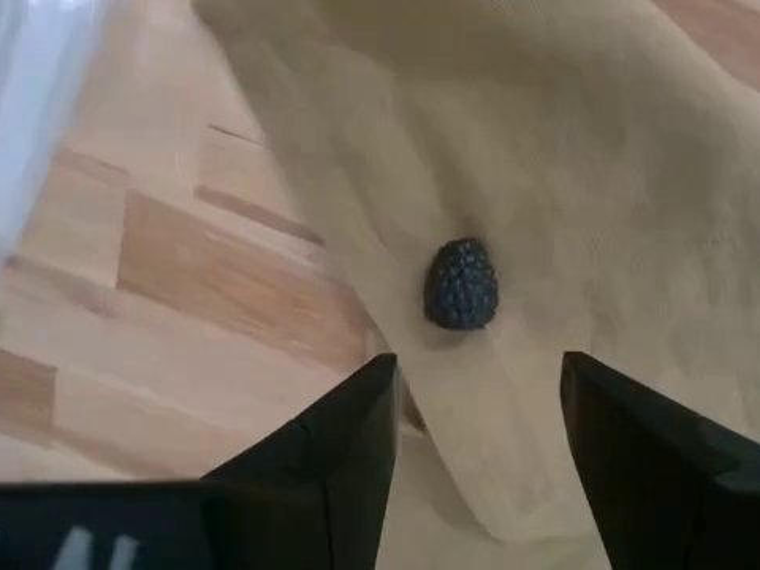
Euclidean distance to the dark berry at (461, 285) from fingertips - 46 millimeters
